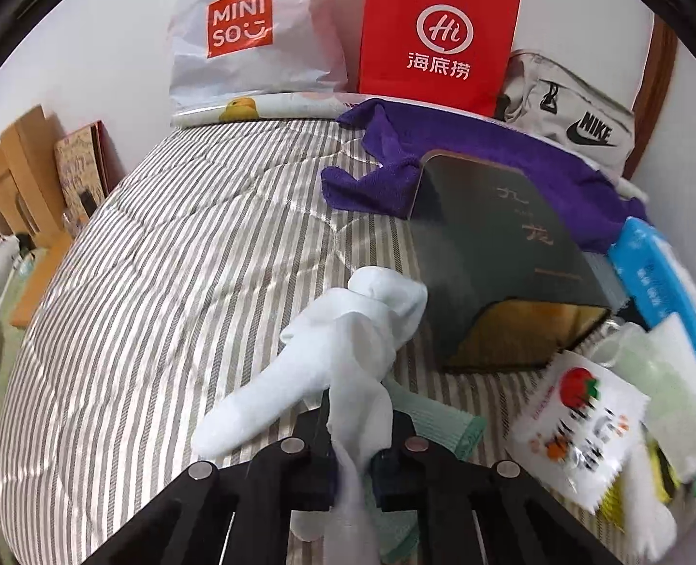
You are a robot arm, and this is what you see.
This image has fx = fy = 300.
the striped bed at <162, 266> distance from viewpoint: 174 mm.
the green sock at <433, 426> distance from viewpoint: 105 mm.
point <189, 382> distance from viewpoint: 125 mm.
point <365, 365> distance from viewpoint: 104 mm.
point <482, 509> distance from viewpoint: 58 mm.
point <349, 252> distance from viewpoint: 191 mm.
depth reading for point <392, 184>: 191 mm.
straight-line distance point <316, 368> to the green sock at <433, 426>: 53 mm.
